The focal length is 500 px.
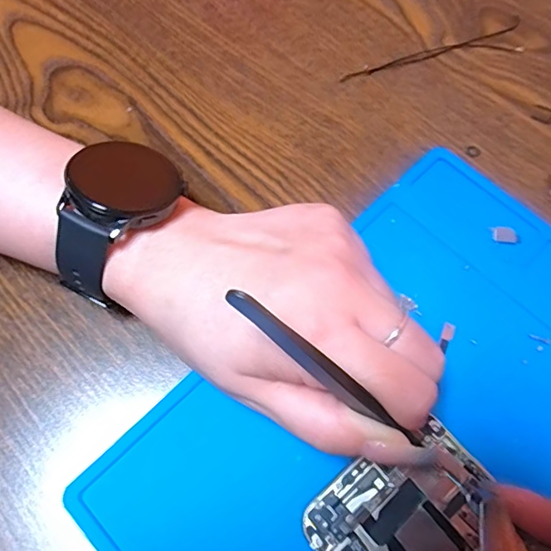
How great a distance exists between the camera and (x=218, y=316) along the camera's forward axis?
0.164 m

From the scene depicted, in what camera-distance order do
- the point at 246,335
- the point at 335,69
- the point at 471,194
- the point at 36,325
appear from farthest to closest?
the point at 335,69 → the point at 471,194 → the point at 36,325 → the point at 246,335

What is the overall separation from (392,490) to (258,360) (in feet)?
0.253

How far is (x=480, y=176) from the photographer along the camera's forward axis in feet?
0.800

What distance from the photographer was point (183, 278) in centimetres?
17.5

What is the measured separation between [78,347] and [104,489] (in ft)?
0.192

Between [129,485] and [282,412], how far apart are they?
0.074 metres

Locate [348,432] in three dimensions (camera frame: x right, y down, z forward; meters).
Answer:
(0.023, 0.050, 0.158)

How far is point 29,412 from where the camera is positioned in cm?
20.1

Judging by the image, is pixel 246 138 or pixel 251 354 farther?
pixel 246 138

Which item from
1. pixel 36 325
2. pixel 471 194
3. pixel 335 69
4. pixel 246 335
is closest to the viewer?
pixel 246 335

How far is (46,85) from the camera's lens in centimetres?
26.8

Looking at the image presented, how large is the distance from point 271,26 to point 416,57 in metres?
0.083

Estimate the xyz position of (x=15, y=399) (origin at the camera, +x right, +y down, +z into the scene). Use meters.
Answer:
(-0.106, 0.050, 0.204)

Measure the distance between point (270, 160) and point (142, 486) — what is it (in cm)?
15.7

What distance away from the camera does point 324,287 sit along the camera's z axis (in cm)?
15.9

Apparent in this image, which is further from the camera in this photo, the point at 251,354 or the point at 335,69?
the point at 335,69

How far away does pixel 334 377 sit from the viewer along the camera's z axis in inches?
5.86

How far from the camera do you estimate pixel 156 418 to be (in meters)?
0.198

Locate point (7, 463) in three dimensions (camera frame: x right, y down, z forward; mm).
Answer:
(-104, 73, 194)

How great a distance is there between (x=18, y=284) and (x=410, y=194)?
18.4 centimetres

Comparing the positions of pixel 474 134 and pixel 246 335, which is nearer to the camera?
pixel 246 335

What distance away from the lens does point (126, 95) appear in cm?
26.4
